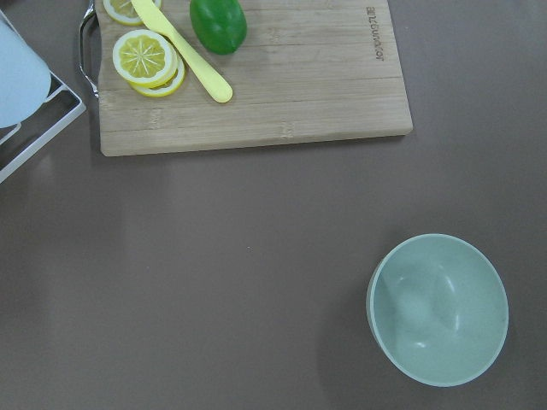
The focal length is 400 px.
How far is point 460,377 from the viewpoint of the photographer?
1.171 feet

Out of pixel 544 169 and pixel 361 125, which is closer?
pixel 361 125

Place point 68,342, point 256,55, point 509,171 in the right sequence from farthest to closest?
1. point 509,171
2. point 256,55
3. point 68,342

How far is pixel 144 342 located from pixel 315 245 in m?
0.19

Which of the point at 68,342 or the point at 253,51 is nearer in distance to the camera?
the point at 68,342

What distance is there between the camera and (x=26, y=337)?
14.05 inches

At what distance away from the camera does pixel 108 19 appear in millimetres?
414

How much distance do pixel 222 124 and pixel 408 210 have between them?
22.1cm

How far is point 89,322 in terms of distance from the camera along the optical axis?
0.37 metres

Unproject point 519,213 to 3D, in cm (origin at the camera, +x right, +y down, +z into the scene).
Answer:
(28.2, 0.8, 45.4)

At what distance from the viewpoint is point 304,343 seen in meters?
0.39

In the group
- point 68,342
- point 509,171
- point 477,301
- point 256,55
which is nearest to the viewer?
point 68,342

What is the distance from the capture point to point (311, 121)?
1.391 ft

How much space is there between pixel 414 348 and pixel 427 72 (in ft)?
1.04

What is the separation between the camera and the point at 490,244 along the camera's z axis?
1.450 ft

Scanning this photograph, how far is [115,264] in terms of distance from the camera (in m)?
0.38

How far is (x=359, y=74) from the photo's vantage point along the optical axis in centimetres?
44.3

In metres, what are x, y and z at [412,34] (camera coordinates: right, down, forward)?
(0.169, -0.210, 0.482)

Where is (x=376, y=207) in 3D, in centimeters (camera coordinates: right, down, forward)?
(11.2, 0.1, 43.2)

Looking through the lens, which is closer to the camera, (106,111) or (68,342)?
(68,342)

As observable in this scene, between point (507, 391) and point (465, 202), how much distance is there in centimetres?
20.3

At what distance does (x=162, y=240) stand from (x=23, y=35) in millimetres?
263

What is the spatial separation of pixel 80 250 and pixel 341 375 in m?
0.28
